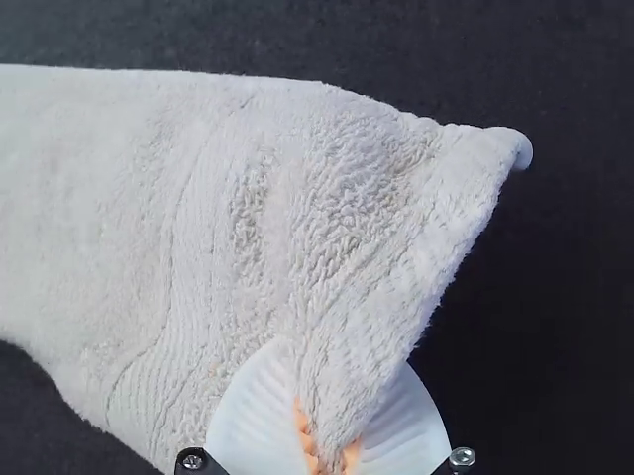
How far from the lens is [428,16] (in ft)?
0.639

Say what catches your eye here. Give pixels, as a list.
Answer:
- towel (228, 228)

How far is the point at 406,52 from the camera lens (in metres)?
0.193

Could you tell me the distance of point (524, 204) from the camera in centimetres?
17.0

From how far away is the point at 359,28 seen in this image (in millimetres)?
202
